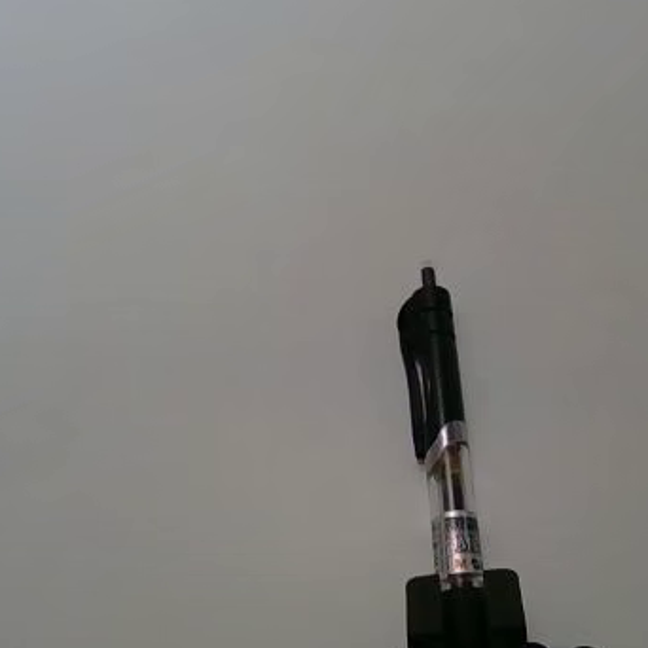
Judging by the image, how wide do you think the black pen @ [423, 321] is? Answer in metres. 0.014 m
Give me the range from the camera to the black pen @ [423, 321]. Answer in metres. 0.202 m
